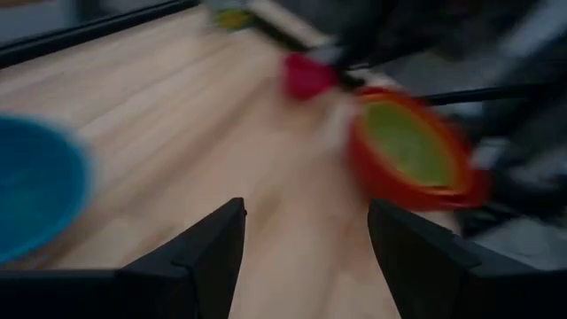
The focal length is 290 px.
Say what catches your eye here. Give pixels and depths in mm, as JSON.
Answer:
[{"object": "blue bowl", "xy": [35, 190], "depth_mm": 291}]

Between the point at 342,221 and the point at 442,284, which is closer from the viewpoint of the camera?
the point at 442,284

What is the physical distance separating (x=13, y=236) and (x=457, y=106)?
775 mm

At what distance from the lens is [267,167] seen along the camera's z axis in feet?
1.497

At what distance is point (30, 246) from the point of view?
223 mm

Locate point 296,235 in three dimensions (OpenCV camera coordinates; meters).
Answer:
(0.015, 0.103, 0.404)

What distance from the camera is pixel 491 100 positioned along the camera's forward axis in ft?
1.968

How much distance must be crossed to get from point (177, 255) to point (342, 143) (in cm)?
53.0

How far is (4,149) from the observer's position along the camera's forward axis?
0.282 metres

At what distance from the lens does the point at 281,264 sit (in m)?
0.368

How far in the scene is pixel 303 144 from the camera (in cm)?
52.3

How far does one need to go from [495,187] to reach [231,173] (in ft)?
2.182

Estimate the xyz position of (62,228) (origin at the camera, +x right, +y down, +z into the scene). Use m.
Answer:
(-0.187, 0.055, 0.238)

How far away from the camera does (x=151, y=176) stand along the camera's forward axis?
1.204 feet

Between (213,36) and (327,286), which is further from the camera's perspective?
(213,36)

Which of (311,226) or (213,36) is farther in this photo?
(213,36)

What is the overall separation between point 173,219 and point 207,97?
23.4 centimetres

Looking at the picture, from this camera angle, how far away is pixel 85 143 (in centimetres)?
35.7
